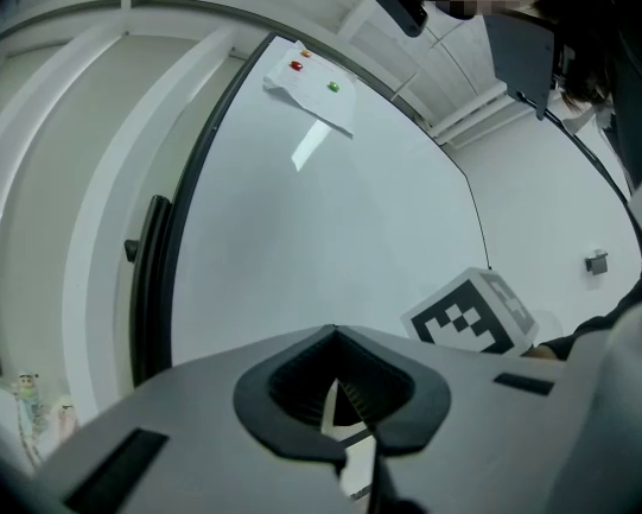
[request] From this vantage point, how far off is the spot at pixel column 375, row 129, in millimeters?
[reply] Depth: 379 millimeters.
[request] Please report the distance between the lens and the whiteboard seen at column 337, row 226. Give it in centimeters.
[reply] I'd estimate 26.3 centimeters.
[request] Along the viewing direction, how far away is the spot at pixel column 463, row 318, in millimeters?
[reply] Depth: 90 millimeters.
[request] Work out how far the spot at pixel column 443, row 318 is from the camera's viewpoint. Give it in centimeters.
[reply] About 10.0 centimeters.
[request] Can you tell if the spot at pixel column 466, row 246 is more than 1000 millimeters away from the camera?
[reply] No.
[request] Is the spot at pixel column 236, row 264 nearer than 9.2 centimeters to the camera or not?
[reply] No.
